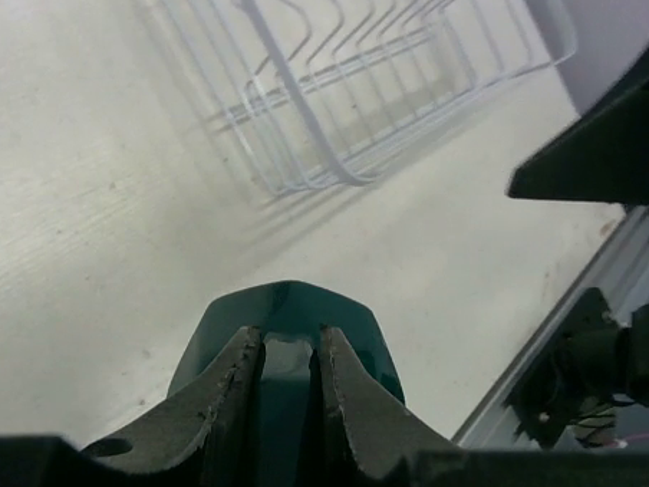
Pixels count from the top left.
> Along the viewing direction, how far away is pixel <118, 418>?
32 cm
> Compute the depth of pixel <263, 401> in camera coordinates.
12 cm
> The dish rack at pixel <338, 49>: less than 27 cm from camera? (Y/N)
N
> what depth is pixel <645, 226> at
74 cm
> I'd like the distance from the camera to pixel <391, 168>.
50 cm
> camera to pixel <171, 150> distance pls
38 cm
> For this image, determine the depth of pixel <556, 397>.
54 cm
